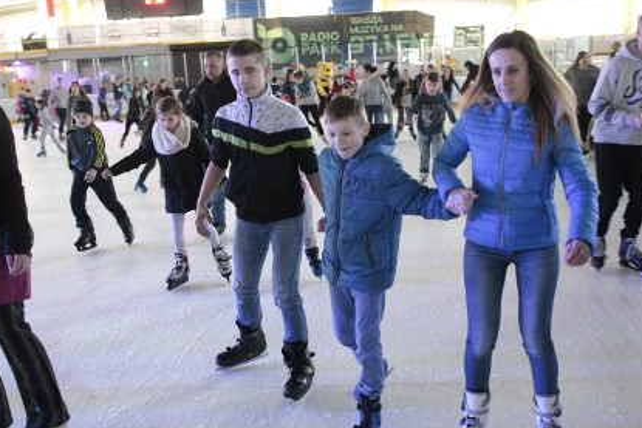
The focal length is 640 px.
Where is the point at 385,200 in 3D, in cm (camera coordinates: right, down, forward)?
(19, -4, 191)

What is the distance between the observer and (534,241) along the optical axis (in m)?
1.75

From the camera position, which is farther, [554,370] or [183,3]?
[183,3]

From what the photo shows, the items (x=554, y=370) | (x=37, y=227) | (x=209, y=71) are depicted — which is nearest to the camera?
(x=554, y=370)

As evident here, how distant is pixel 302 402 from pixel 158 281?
72.4 inches

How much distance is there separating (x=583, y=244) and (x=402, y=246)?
274 cm

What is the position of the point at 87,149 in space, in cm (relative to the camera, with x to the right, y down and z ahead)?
(-162, -45, 456)

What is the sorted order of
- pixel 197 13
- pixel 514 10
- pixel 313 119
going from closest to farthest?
pixel 313 119, pixel 197 13, pixel 514 10

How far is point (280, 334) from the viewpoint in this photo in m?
2.97

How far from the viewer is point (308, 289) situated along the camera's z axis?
360 cm

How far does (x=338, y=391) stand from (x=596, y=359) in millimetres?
1031

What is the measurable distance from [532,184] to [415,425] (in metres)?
0.90

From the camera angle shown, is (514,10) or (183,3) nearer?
(183,3)

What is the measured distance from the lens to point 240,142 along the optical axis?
241 centimetres

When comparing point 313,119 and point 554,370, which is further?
point 313,119

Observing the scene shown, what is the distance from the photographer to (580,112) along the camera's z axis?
769cm

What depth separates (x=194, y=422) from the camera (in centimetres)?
223

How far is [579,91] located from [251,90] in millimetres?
5771

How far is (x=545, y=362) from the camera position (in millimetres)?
1819

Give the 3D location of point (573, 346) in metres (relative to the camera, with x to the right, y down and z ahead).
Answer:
(1.05, 0.55, 2.61)

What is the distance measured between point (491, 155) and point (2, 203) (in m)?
1.46

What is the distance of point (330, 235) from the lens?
6.64 feet

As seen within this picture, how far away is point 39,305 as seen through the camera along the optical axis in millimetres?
3590
